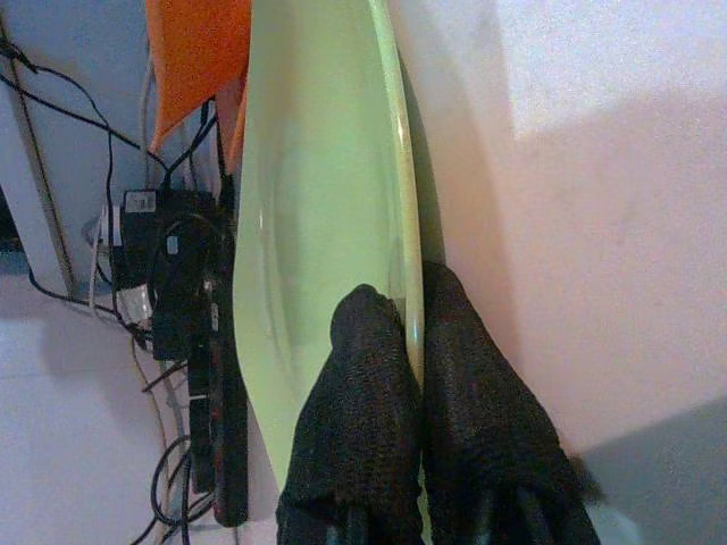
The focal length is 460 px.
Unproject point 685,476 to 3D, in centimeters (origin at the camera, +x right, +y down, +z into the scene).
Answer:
(4.3, 2.7, 6.1)

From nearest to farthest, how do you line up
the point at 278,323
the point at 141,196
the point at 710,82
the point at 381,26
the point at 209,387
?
the point at 710,82 → the point at 381,26 → the point at 278,323 → the point at 209,387 → the point at 141,196

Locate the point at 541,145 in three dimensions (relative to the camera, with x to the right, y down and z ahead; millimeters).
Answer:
(30, -22, 77)

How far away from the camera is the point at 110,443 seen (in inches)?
23.36

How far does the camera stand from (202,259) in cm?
49.3

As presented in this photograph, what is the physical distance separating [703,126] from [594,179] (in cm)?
1.5

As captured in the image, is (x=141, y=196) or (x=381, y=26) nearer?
(x=381, y=26)

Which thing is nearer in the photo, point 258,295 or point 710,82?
point 710,82

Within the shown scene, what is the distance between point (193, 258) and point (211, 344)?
0.14 metres

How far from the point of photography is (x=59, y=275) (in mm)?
668

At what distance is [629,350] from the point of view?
65 mm

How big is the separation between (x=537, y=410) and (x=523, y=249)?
27 millimetres

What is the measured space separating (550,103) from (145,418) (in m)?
0.67

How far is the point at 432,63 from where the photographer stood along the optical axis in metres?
0.10

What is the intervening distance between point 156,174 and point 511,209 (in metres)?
0.59

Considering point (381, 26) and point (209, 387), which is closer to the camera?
point (381, 26)

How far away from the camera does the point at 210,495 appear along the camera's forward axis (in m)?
0.52

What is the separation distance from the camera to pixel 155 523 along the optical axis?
0.54 m

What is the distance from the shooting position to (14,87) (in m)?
0.46

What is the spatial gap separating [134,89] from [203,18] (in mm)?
319

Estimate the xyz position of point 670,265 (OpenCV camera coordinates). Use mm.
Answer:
(41, -2, 61)

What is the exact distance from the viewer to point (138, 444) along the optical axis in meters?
0.60

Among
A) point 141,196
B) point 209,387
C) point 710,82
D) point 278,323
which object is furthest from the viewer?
point 141,196
